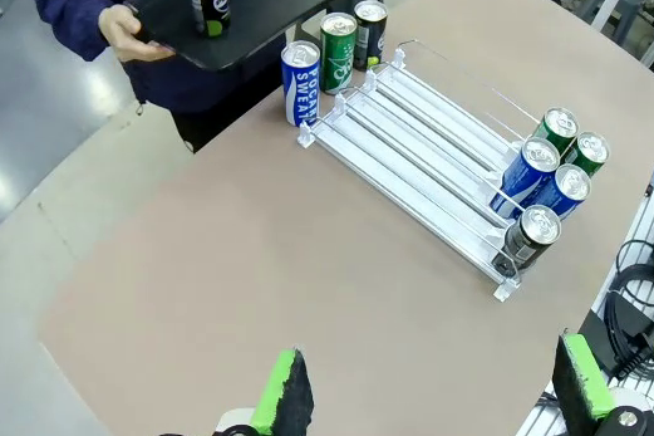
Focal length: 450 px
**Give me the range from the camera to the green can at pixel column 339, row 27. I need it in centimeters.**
60.3 centimeters.

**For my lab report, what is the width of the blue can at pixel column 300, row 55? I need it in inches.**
1.9 inches.

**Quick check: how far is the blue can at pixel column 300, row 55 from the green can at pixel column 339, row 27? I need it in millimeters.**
78 millimeters.

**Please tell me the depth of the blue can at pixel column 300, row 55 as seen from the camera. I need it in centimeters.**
57.4 centimeters.

